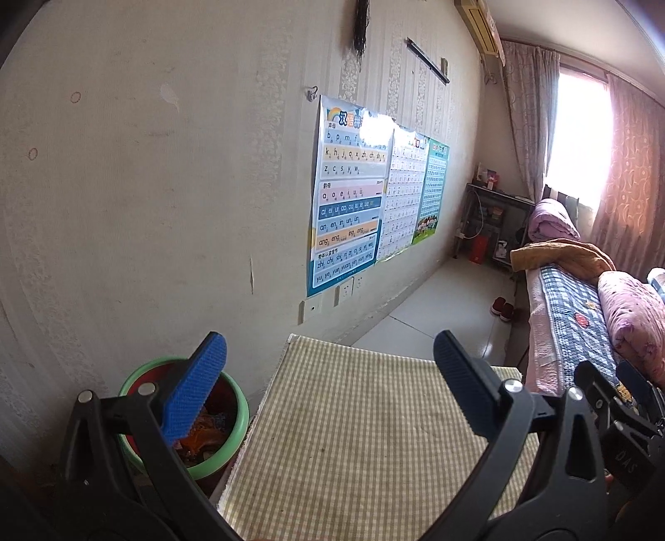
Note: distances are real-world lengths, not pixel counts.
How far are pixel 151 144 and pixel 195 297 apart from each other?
0.323 m

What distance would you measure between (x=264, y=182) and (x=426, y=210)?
1092 millimetres

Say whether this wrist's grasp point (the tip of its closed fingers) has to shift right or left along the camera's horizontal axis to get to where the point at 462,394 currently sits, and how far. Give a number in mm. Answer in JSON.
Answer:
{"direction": "right", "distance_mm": 49}

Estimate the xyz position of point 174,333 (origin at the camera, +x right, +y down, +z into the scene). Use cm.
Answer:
(-34.3, 15.7, 47.1)

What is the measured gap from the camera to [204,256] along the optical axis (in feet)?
1.577

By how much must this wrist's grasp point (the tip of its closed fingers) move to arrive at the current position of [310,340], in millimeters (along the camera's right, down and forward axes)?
(-45, 138, 410)

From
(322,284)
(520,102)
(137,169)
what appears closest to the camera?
(137,169)

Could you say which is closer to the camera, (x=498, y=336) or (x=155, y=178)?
(x=155, y=178)

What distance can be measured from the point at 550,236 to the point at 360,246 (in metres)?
1.714

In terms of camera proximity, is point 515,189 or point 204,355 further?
point 515,189

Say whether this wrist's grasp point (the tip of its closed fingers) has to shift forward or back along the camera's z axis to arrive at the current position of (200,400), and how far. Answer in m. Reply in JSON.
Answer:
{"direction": "back", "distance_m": 0.053}

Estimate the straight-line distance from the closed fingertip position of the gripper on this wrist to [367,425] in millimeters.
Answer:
335

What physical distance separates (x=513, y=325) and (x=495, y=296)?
0.485 m

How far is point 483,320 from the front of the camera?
1400mm

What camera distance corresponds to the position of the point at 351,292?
0.997m

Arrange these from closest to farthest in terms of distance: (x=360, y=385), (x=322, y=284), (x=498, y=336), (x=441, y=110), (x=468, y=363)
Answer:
(x=468, y=363), (x=360, y=385), (x=322, y=284), (x=441, y=110), (x=498, y=336)

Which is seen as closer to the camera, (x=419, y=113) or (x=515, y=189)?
(x=419, y=113)

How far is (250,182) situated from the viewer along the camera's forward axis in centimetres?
50.6

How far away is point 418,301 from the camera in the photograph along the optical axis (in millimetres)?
1556

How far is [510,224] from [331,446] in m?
2.653

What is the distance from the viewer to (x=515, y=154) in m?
1.915

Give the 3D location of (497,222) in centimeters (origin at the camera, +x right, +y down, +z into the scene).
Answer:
(164.7, -39.1, 212.5)

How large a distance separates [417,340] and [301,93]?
3.928 ft

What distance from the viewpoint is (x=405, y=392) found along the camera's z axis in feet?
1.396

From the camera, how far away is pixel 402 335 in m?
1.258

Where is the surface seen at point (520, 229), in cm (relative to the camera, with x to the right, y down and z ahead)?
(187.4, -32.2, 201.9)

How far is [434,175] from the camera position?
1.309 metres
